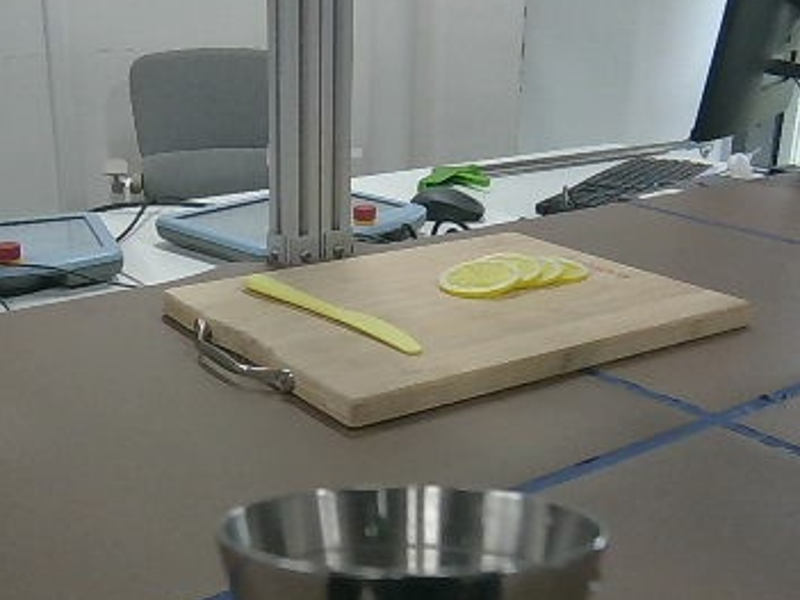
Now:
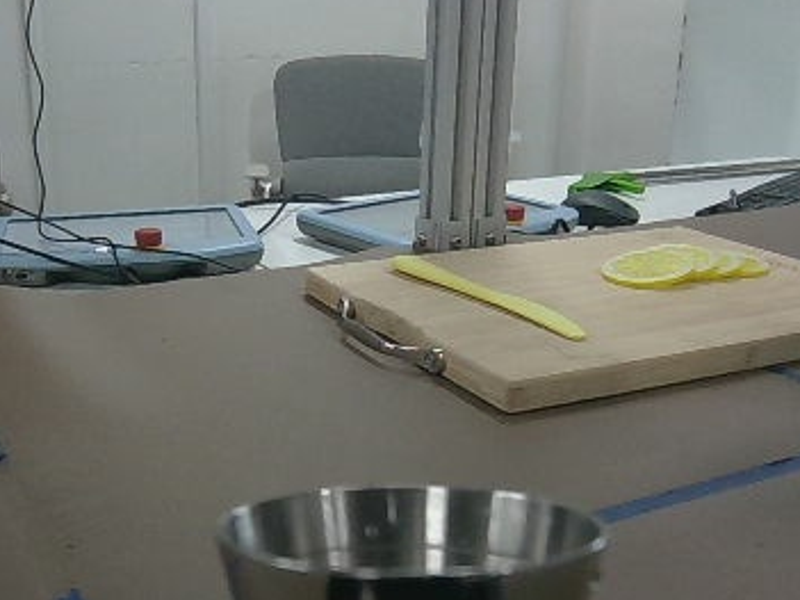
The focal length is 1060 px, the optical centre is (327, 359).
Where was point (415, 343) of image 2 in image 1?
[267, 363]
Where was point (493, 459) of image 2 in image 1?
[342, 473]
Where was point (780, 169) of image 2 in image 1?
[615, 157]
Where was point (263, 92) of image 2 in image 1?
[118, 87]
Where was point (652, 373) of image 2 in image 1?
[481, 382]
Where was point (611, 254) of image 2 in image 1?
[447, 265]
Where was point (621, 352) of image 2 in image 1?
[452, 364]
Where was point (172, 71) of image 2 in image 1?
[23, 68]
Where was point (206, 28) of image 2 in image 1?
[56, 23]
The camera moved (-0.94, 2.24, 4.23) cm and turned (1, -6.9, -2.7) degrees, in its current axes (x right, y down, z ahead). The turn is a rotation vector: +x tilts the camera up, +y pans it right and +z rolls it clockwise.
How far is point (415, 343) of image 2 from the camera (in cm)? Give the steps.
In image 1: (267, 363)
Lens distortion: small
Without the rotation = (267, 363) rotated by (-1, 6.9, 2.7) degrees = (394, 382)
Disparity in y = 382 - 343 = 39 px
Pixels from centre = 382 - 359 = 23 px
Depth = (focal length * move down - pixels from centre * move ahead) / disparity = (1060 * 2.24 - 23 * 4.23) / 39 = (2374.4 - 97.29) / 39 = 2277.11 / 39 = 58.4 cm
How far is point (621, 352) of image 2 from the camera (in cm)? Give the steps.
In image 1: (452, 364)
Lens distortion: small
Without the rotation = (452, 364) rotated by (-1, 6.9, 2.7) degrees = (583, 392)
Disparity in y = 392 - 352 = 40 px
Pixels from centre = 392 - 359 = 33 px
Depth = (focal length * move down - pixels from centre * move ahead) / disparity = (1060 * 2.24 - 33 * 4.23) / 40 = (2374.4 - 139.59) / 40 = 2234.81 / 40 = 55.9 cm
